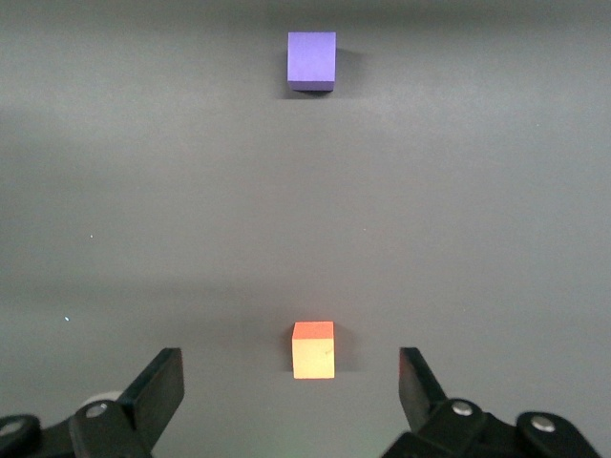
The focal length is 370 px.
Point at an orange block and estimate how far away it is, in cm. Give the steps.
Position in the image: (313, 351)
Edges: (313, 321), (313, 379)
Span in pixels = 379 - 321 = 58 px
True span ≈ 8.5 cm
Distance from the camera = focal length * true span / span in pixels = 370 * 8.5 / 58 = 54.2 cm
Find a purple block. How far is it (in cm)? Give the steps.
Position in the image: (313, 59)
Edges: (286, 62), (335, 62)
Span in pixels = 335 - 286 = 49 px
True span ≈ 6.3 cm
Distance from the camera = focal length * true span / span in pixels = 370 * 6.3 / 49 = 47.6 cm
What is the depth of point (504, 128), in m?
0.529
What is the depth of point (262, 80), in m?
0.534
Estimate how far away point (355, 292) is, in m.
0.577
